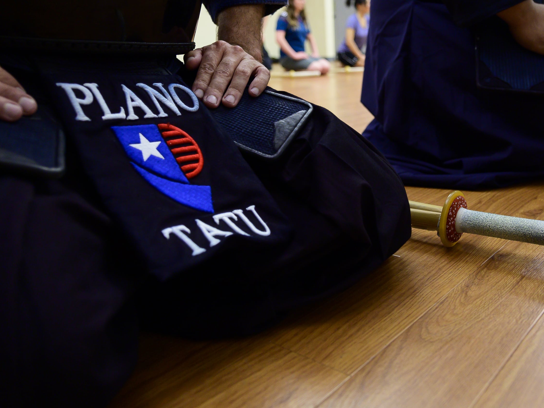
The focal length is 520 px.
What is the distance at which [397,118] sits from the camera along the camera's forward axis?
1355 millimetres

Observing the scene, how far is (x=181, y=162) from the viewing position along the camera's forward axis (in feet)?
2.10

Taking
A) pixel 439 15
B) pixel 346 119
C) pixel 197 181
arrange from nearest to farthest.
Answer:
pixel 197 181, pixel 439 15, pixel 346 119

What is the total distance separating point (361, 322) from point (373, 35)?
1.01 m

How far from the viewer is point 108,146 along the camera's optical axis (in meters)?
0.60

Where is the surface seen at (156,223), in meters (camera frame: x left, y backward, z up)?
(0.12, -0.57, -0.02)

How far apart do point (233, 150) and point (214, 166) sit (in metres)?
0.04

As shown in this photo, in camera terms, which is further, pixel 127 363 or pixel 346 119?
pixel 346 119

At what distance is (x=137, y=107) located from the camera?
654mm

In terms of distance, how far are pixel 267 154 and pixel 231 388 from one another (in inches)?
11.8

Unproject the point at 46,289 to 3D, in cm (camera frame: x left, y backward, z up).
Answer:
(19, -47, -7)

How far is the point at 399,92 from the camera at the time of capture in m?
1.34

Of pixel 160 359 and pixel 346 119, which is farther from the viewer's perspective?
pixel 346 119

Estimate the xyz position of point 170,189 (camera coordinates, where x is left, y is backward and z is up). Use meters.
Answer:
(0.11, -0.61, 0.02)

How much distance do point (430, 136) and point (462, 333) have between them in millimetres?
794

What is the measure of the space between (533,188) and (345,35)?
25.3 feet

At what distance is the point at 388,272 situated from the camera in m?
0.83

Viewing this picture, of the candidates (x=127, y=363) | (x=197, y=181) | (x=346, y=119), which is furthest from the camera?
(x=346, y=119)

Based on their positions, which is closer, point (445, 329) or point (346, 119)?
point (445, 329)

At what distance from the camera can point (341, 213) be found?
69 cm

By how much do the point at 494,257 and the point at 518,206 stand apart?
313 millimetres

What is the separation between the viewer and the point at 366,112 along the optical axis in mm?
2608

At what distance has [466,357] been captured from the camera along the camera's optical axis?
59 cm
